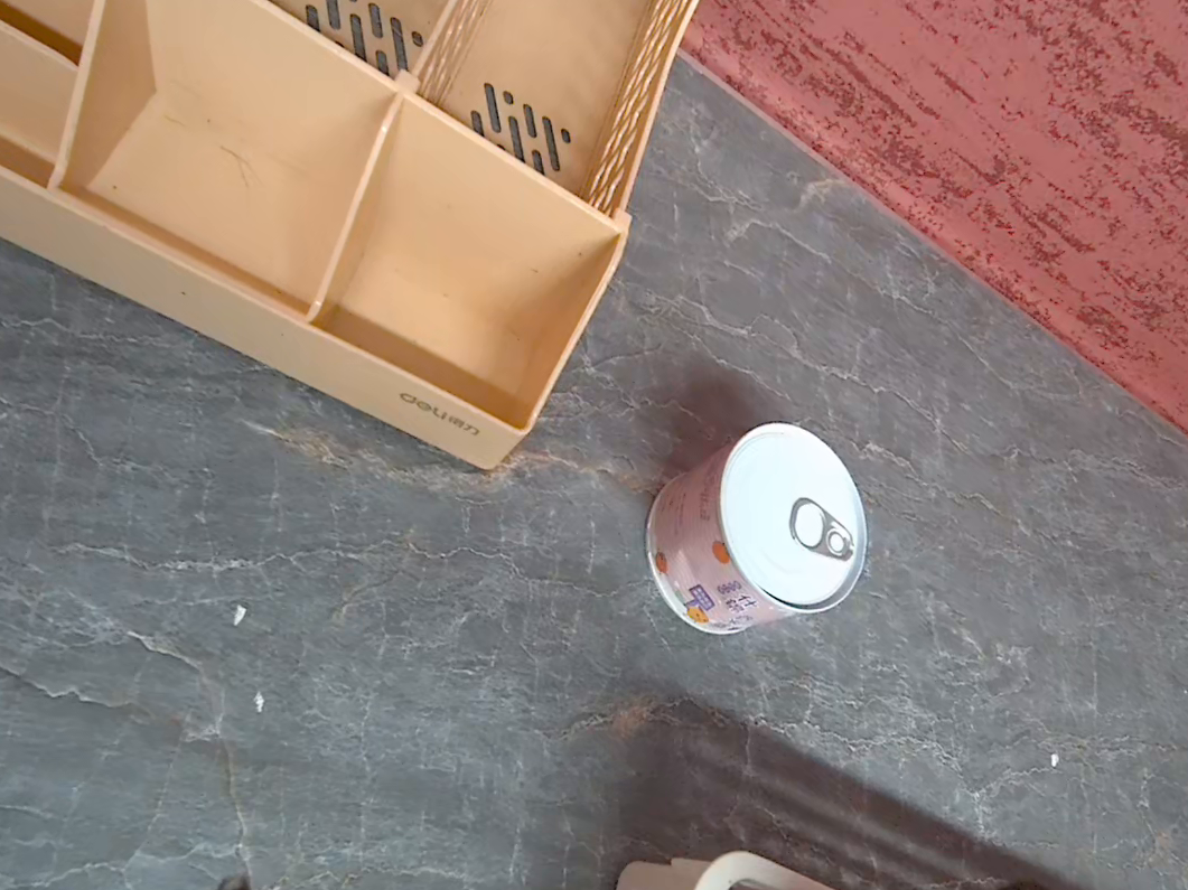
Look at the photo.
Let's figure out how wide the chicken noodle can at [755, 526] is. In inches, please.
around 3.7 inches
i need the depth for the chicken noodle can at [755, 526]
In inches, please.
around 11.9 inches
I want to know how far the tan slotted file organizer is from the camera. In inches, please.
around 9.7 inches
